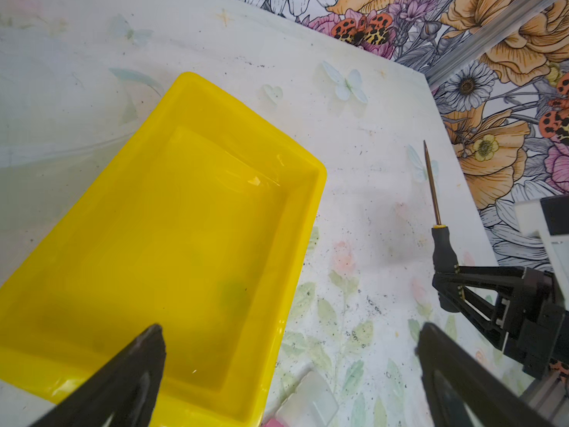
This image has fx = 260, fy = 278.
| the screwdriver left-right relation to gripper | right |
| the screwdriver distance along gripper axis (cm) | 17.7 |
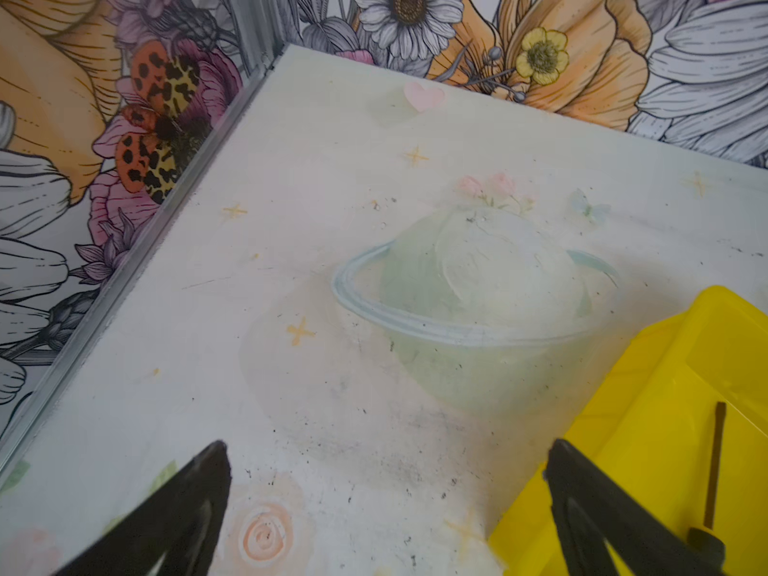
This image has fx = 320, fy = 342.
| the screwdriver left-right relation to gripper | right |
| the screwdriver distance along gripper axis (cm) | 5.7 |
